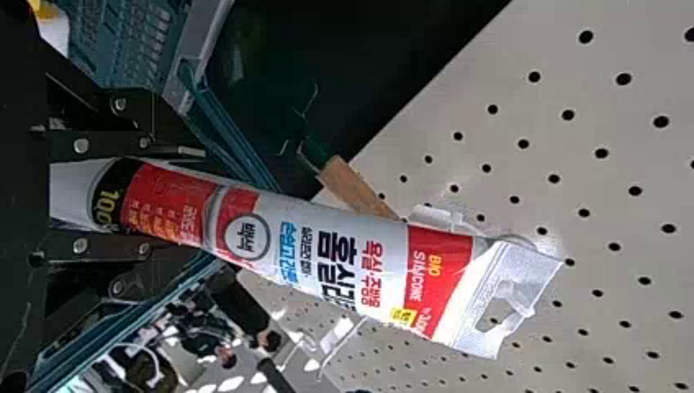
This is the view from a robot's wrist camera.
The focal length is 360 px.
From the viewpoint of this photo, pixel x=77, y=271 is 4.3 inches away.
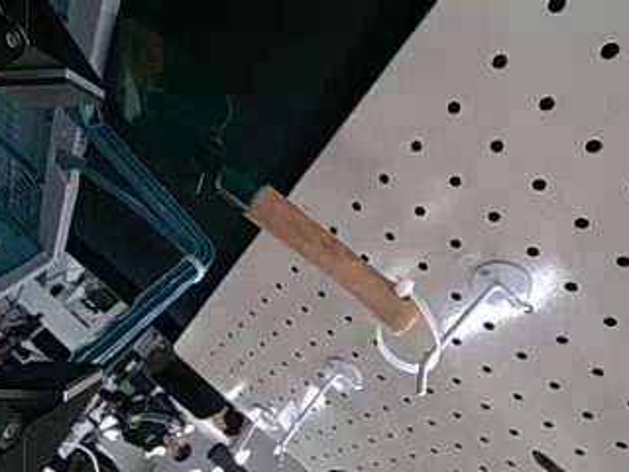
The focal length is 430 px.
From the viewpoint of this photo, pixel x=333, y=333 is 14.3 inches away.
